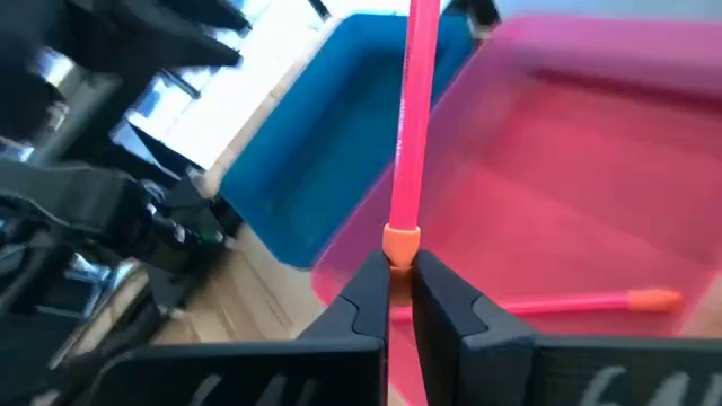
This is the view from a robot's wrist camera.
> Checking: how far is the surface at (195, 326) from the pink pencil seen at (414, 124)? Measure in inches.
Just about 16.8 inches.
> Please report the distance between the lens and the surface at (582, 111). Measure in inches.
The depth is 10.9 inches.
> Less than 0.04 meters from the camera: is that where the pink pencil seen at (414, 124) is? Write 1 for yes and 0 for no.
0
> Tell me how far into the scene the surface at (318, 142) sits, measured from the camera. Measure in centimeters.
About 44.2 centimeters.
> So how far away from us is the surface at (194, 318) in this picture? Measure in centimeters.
That's 43.3 centimeters.
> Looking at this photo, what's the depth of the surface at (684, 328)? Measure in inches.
The surface at (684, 328) sits about 7.5 inches away.
